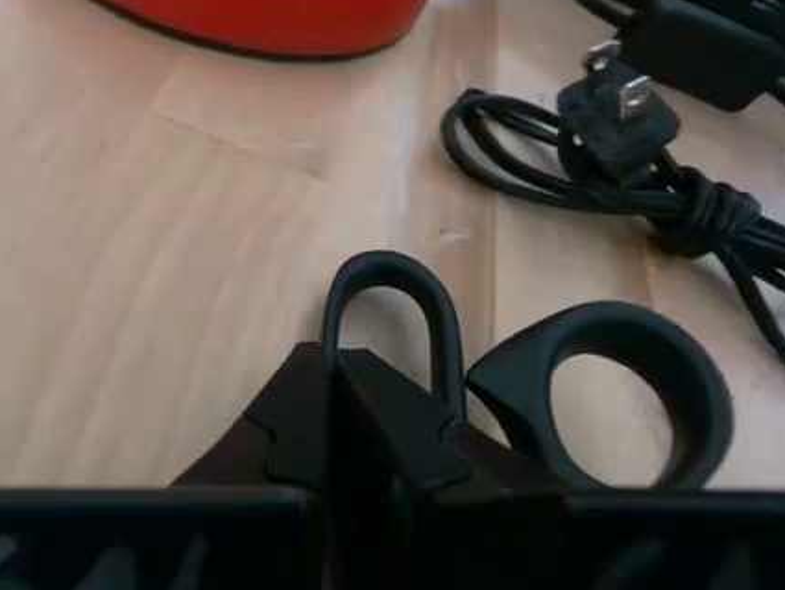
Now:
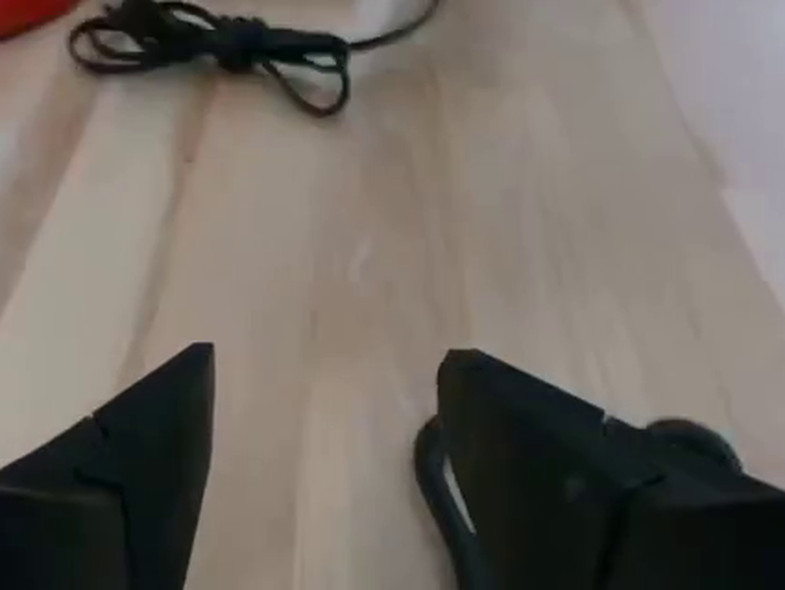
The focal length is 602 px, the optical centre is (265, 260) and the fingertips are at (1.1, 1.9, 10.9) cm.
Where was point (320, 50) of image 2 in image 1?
out of view
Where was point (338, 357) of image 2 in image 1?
out of view
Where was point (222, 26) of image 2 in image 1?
[699, 194]
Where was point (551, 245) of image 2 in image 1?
out of view
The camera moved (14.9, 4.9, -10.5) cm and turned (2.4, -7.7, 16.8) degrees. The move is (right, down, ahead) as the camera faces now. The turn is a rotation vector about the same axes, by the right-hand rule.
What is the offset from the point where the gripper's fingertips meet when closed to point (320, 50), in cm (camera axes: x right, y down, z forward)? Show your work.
Same point in image 1: out of view, so can't triangulate
Depth by eye ≈ 24.3 cm
Right of the camera = (x - centre x) × depth / focal length = (320 - 265) × 24.3 / 602 = 2.2 cm
Down from the camera = (y - centre y) × depth / focal length = (50 - 260) × 24.3 / 602 = -8.5 cm
Offset = (right, down, depth) - fingertips = (2.2, -8.5, 24.3) - (1.1, 1.9, 10.9) = (1.1, -10.4, 13.4) cm
Would the fingertips close on that exact spot? no
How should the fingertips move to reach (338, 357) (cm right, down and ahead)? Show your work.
Same point in image 1: out of view, so can't triangulate
Depth by eye ≈ 17.1 cm
Right of the camera = (x - centre x) × depth / focal length = (338 - 265) × 17.1 / 602 = 2.1 cm
Down from the camera = (y - centre y) × depth / focal length = (357 - 260) × 17.1 / 602 = 2.8 cm
Offset = (right, down, depth) - fingertips = (2.1, 2.8, 17.1) - (1.1, 1.9, 10.9) = (1.0, 0.9, 6.2) cm
Would the fingertips close on that exact spot? no
